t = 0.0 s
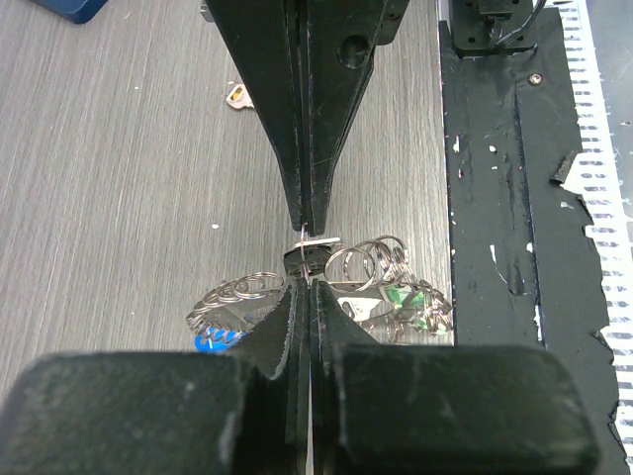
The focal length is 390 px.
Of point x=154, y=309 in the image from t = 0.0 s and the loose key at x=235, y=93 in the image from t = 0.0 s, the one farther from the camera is the loose key at x=235, y=93 in the image from t = 0.0 s.
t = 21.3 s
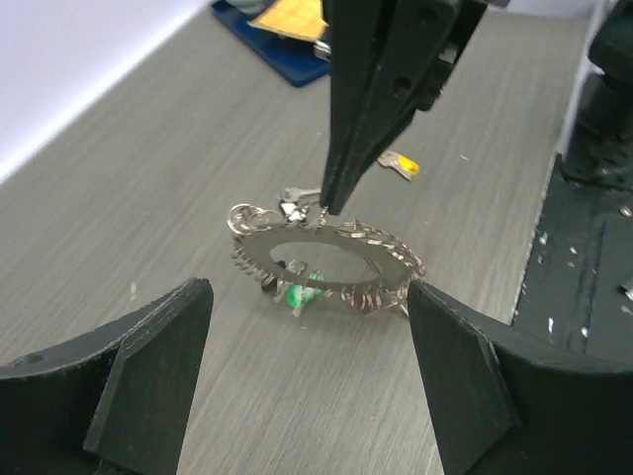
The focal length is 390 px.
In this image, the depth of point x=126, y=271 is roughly 445mm.
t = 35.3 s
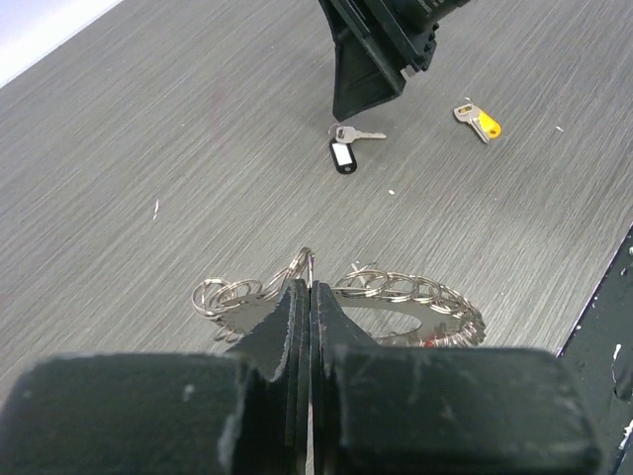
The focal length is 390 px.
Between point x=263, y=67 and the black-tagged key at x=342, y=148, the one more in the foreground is the black-tagged key at x=342, y=148.
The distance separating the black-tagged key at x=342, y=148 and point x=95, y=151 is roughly 285mm.
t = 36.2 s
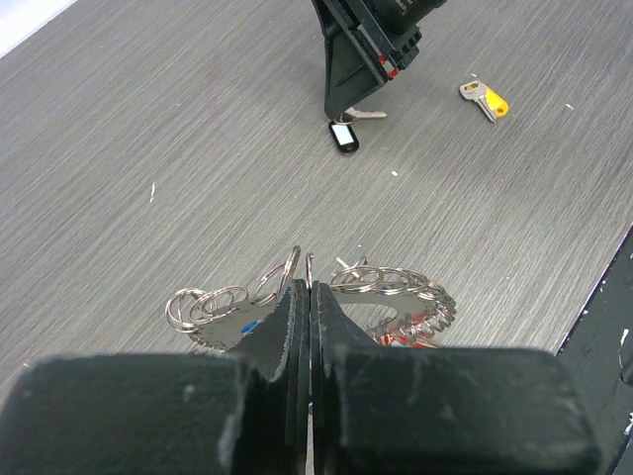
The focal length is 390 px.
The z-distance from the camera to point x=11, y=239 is 384mm.
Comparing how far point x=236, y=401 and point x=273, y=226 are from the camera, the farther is point x=273, y=226.
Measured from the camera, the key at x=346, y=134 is 384mm away.
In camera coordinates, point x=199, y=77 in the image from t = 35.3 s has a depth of 478mm.
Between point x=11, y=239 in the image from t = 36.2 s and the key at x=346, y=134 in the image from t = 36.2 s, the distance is 351mm.
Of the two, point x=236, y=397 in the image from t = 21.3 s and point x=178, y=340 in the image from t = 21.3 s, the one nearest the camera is point x=178, y=340 in the image from t = 21.3 s.
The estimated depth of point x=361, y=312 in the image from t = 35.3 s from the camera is 329mm.
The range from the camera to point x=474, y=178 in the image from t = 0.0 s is 310mm.
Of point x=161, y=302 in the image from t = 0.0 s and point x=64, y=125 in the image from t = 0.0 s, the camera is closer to point x=161, y=302 in the image from t = 0.0 s.
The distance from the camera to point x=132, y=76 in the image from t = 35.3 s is 492mm.
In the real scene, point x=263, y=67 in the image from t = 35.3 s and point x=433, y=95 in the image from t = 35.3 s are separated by 206mm, point to point.
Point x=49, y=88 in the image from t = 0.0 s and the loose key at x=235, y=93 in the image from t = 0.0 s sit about 200mm from each other.
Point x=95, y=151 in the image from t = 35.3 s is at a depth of 443mm.
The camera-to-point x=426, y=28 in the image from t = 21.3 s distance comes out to 150mm.
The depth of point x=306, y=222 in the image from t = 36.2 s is 356mm.
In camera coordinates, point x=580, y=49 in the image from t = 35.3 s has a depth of 433mm.
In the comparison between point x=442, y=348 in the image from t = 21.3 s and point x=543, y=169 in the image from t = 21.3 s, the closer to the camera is point x=442, y=348 in the image from t = 21.3 s.
